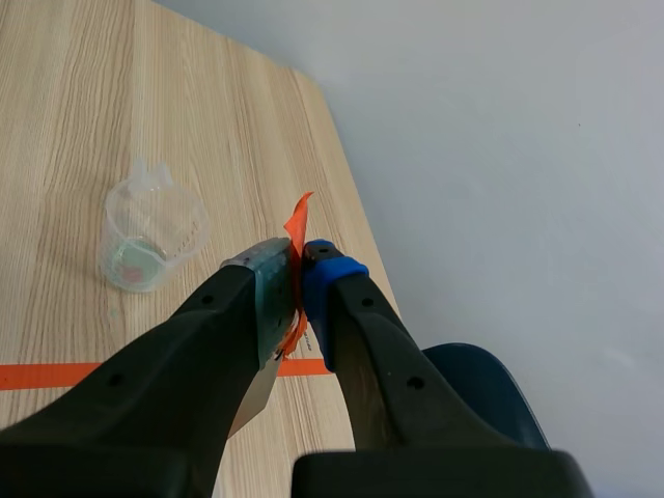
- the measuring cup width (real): 10.9 centimetres
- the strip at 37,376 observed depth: 31.5 centimetres
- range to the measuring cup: 39.8 centimetres
